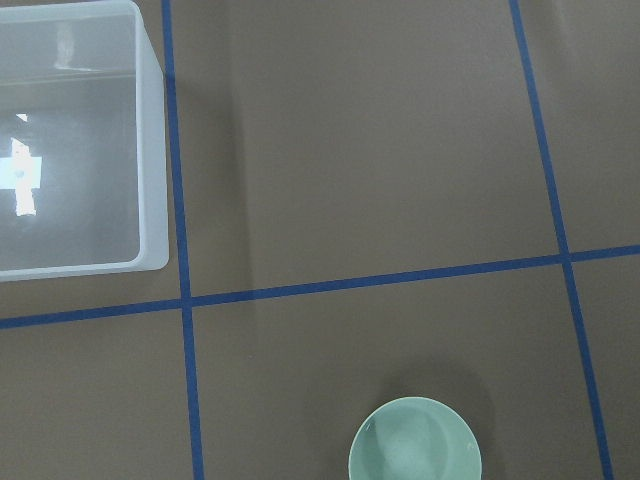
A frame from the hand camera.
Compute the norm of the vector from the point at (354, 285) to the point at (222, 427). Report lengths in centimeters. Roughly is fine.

roughly 19 cm

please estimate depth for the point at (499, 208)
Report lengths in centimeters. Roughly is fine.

It's 50 cm away.

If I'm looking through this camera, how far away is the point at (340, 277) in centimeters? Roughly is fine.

Estimated at 48 cm.

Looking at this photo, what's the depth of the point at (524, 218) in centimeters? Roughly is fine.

It's roughly 50 cm from the lens.

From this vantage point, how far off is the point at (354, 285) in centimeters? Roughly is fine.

Somewhere near 48 cm.

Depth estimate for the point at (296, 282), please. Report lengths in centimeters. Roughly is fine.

The depth is 48 cm.

